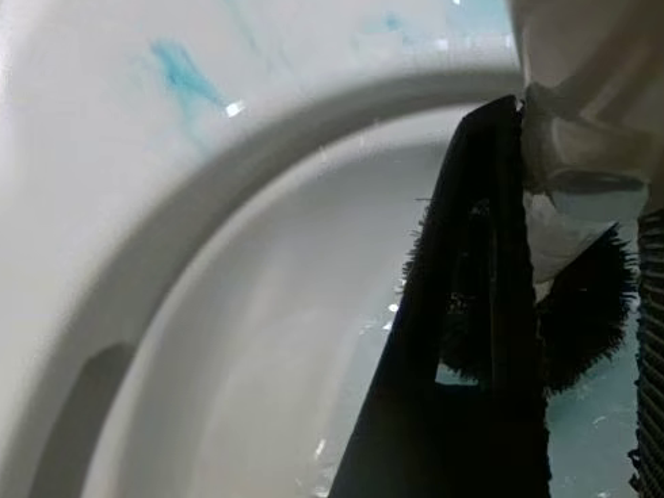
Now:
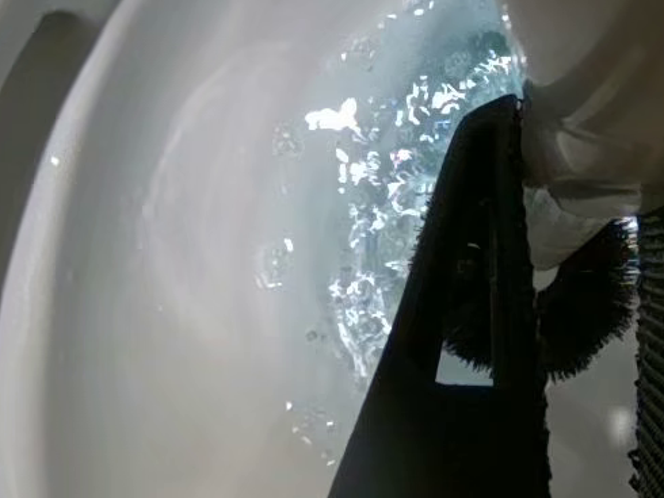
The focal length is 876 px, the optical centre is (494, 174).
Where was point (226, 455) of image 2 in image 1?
out of view
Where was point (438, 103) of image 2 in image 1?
hidden
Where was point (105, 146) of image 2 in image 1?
[145, 455]
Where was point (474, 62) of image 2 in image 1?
hidden
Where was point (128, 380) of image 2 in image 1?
out of view
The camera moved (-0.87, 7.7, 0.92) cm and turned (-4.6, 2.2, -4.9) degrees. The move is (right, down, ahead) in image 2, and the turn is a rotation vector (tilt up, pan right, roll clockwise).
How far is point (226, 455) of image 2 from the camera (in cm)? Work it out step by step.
Match in image 1: out of view, so can't triangulate
Estimated depth ~ 36.0 cm
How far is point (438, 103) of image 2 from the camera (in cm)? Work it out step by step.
Match in image 1: hidden, so can't triangulate
Estimated depth ~ 42.1 cm
